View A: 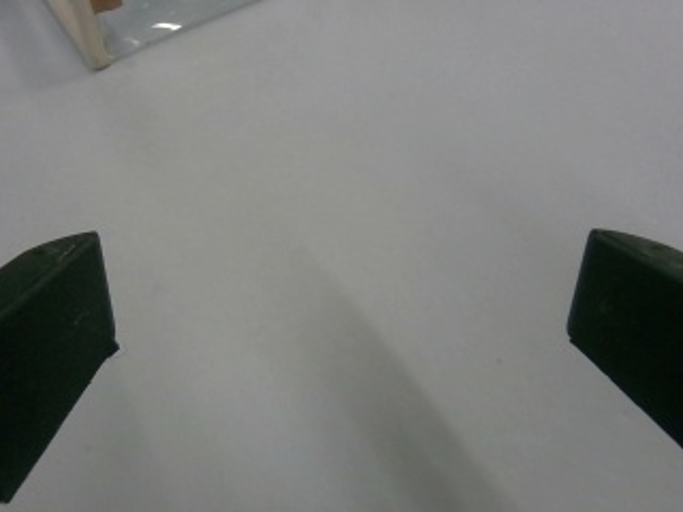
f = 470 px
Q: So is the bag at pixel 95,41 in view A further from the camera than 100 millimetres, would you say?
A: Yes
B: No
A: A: Yes
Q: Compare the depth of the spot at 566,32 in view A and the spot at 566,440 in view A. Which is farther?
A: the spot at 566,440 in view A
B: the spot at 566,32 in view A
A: B: the spot at 566,32 in view A
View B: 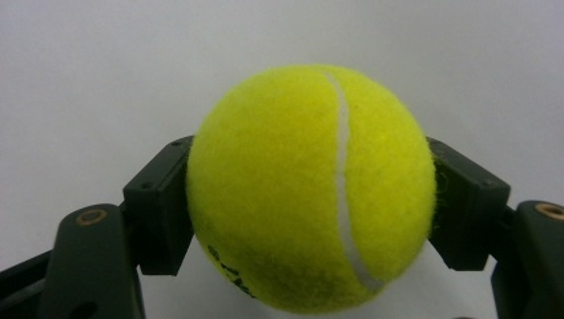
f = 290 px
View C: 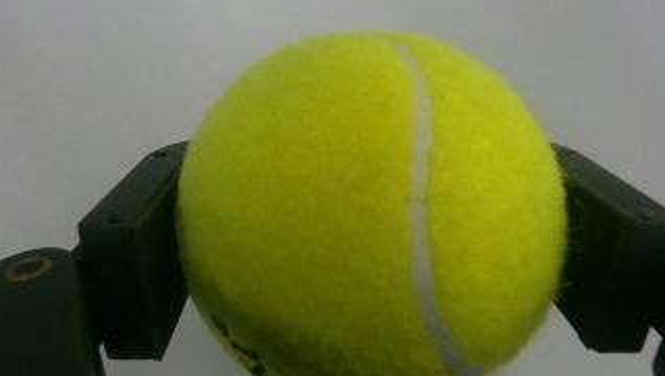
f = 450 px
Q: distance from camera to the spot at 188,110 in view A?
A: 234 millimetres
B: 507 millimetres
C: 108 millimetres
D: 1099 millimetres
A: A: 234 millimetres
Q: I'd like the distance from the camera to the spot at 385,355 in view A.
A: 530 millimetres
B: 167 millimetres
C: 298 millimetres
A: B: 167 millimetres
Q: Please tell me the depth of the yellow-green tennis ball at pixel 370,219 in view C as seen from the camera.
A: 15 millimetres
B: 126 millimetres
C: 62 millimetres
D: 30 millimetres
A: C: 62 millimetres
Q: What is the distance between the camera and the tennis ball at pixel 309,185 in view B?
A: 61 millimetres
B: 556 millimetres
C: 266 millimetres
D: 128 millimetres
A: A: 61 millimetres
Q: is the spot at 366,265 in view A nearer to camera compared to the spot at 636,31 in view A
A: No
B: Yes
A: B: Yes
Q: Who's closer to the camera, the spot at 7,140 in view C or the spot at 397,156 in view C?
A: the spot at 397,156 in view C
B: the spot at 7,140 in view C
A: A: the spot at 397,156 in view C
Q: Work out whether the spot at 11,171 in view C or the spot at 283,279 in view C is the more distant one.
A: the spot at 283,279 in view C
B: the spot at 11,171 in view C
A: B: the spot at 11,171 in view C
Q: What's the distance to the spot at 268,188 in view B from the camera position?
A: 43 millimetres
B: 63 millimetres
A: B: 63 millimetres
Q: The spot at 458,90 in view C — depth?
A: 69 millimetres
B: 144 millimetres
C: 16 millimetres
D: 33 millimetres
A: A: 69 millimetres
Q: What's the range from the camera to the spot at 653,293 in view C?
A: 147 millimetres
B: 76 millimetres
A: B: 76 millimetres
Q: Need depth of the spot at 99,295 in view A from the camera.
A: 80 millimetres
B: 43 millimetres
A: A: 80 millimetres
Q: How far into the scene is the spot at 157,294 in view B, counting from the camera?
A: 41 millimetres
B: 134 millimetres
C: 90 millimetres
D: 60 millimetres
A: B: 134 millimetres
